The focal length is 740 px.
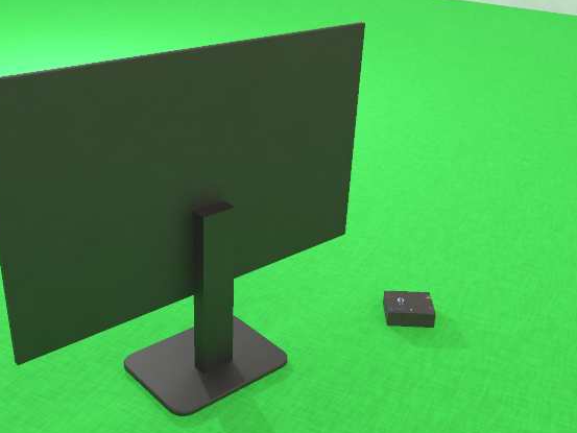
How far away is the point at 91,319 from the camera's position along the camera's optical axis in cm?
98.3

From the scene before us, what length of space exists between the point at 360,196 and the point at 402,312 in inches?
20.98

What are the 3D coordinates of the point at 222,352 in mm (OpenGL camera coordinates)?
(-102, -210, -1145)

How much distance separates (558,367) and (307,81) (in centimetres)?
62.2

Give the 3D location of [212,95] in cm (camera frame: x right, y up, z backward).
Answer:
(-10.0, 15.9, -98.1)

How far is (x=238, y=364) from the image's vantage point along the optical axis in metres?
1.16

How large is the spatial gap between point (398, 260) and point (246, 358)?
45.6cm

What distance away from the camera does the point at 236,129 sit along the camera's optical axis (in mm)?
1032

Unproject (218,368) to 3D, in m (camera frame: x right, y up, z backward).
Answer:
(-0.109, -0.237, -1.149)

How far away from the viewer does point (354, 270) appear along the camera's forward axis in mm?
1456

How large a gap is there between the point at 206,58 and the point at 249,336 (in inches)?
19.21

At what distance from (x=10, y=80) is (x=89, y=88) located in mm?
92

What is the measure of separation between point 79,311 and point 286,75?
0.43 meters

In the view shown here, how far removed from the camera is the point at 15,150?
2.706ft

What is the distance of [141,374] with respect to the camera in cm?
113.0

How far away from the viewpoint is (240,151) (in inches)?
41.42

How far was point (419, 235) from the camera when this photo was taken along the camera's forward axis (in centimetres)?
160.5

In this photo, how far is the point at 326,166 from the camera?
1.19 m
